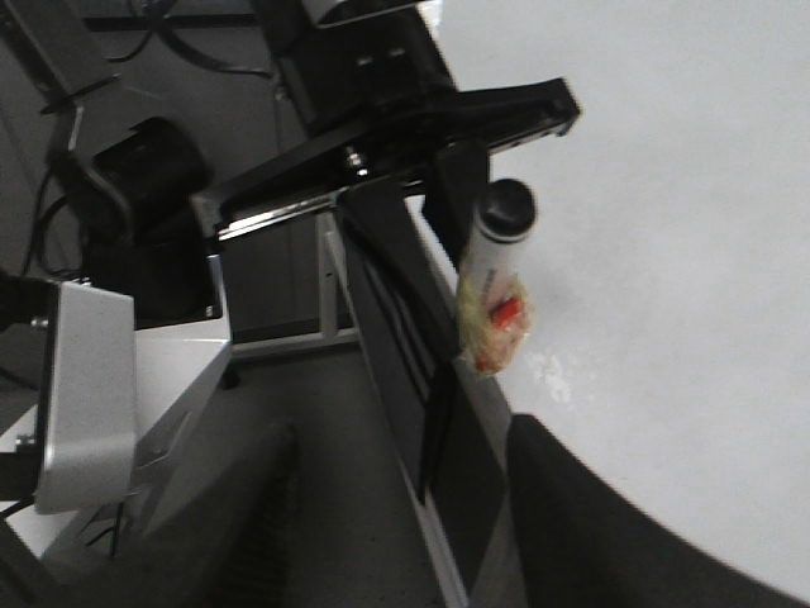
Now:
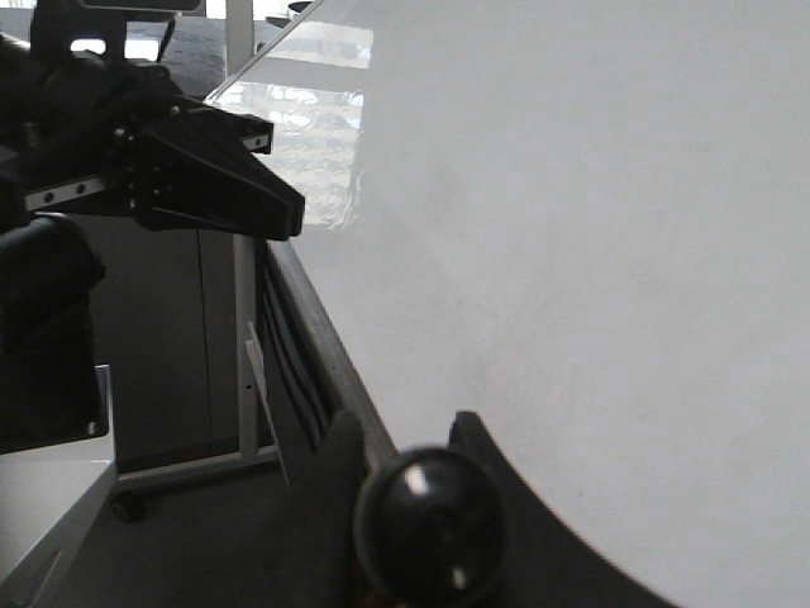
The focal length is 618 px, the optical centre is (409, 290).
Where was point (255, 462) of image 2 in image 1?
[335, 342]
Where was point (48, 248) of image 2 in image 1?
[169, 152]
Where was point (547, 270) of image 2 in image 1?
[632, 185]
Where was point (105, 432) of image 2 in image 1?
[220, 315]
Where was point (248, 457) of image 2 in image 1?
[329, 338]
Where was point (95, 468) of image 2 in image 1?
[215, 345]
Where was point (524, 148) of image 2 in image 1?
[619, 55]
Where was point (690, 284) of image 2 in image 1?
[775, 206]
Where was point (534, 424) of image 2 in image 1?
[608, 331]
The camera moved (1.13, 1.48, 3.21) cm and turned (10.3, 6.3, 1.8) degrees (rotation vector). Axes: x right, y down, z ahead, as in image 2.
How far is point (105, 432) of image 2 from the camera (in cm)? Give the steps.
Match in image 1: (220, 315)
Lens distortion: small
Corrected for the turn = (220, 315) rotated by (-10.3, -6.3, -1.8) degrees = (139, 439)
Disparity in x = 139 - 105 = 34 px
Pixels from centre = 139 - 409 = -270 px
Depth = (focal length · move right - pixels from centre · move ahead) / disparity = (618 · 1.13 - (-270) · 3.21) / 34 = (698.34 - (-866.7)) / 34 = 1565.04 / 34 = 46.0 cm
